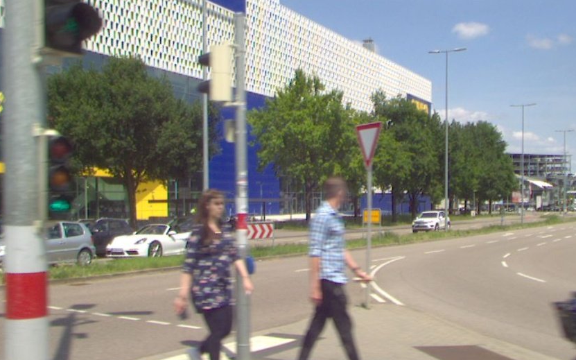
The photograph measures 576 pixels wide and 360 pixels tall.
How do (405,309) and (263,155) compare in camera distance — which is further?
(263,155)

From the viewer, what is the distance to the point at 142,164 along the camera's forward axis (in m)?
43.3

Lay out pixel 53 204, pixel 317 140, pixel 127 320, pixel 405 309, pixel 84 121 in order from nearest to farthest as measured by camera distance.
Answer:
pixel 53 204 < pixel 127 320 < pixel 405 309 < pixel 84 121 < pixel 317 140

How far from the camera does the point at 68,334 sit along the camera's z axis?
8990 mm

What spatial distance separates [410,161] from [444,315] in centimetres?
6379

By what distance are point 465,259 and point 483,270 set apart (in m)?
5.17

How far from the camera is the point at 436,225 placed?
172 ft

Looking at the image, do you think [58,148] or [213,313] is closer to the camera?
[58,148]

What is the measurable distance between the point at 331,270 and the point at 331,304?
0.95ft

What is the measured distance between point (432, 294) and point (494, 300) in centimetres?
141

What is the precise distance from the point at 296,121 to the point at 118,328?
54216 mm

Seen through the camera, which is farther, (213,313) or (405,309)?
(405,309)

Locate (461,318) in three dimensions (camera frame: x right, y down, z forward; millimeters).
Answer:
(2847, 2164, 10980)

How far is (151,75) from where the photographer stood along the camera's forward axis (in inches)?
1820

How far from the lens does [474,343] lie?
8.53 m

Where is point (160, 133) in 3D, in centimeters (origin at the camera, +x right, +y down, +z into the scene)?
(-846, -294, 4559)

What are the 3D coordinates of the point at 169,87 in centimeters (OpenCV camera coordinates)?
(-790, -588, 4582)

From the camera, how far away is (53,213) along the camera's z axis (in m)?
3.61

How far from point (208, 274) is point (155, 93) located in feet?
117

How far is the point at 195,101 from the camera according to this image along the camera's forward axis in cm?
4646

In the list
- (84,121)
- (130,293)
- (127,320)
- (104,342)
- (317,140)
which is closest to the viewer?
(104,342)

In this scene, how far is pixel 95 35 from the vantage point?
12.3 ft

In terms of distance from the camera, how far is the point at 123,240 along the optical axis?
2371cm
